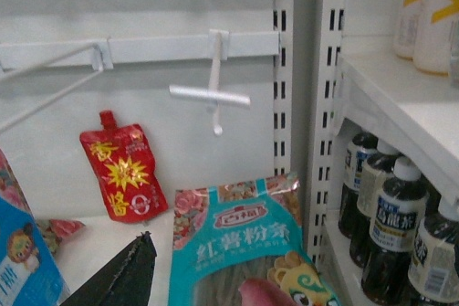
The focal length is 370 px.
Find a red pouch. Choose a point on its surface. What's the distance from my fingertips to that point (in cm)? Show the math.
Where the fingertips would meet: at (300, 251), depth: about 10.0 cm
Red pouch: at (118, 152), depth: about 52.9 cm
Forward = object depth - fingertip depth = 52.9 - 10.0 = 42.9 cm
Right of the fingertips: about -22.6 cm
Down from the fingertips: about -4.7 cm
Total distance = sqrt(forward^2 + right^2 + down^2) = sqrt(42.9^2 + (-22.6)^2 + (-4.7)^2) = 48.7 cm
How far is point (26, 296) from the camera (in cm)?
33.1
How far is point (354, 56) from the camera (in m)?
0.503
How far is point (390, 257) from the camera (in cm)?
45.4
